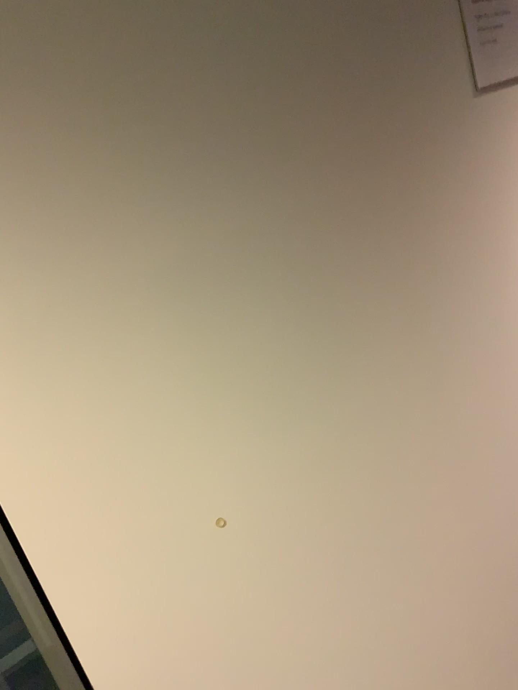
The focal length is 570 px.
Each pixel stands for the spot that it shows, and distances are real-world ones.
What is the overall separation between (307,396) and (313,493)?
0.15 metres

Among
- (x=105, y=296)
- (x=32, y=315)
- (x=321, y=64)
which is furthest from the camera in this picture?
(x=321, y=64)

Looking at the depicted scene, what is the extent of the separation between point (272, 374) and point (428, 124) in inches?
21.0

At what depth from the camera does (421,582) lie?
1038 mm

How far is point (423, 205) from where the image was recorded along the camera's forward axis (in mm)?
995

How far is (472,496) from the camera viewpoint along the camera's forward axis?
1119mm

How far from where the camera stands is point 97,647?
0.69 m

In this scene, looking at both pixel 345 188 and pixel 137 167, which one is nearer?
pixel 137 167

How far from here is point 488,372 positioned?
1135 mm

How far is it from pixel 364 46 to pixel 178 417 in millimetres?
640

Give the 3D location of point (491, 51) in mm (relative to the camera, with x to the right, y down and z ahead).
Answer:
(438, -538, 1077)

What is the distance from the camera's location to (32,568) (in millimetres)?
645

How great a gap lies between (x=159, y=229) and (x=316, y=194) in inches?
10.4

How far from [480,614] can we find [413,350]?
0.59m

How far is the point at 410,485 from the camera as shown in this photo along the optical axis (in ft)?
3.30

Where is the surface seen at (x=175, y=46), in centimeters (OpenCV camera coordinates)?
(-10, -36, 71)

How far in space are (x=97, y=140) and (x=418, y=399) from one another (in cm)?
67

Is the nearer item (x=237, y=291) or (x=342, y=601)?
(x=237, y=291)

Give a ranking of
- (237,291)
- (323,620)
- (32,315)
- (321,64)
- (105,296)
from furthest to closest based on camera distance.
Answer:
1. (323,620)
2. (321,64)
3. (237,291)
4. (105,296)
5. (32,315)

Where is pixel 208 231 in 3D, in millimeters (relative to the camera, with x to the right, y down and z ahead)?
(-65, -138, 750)

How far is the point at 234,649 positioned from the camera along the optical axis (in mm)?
810

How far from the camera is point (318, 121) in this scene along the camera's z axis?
0.85 m

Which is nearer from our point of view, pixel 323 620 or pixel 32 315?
pixel 32 315
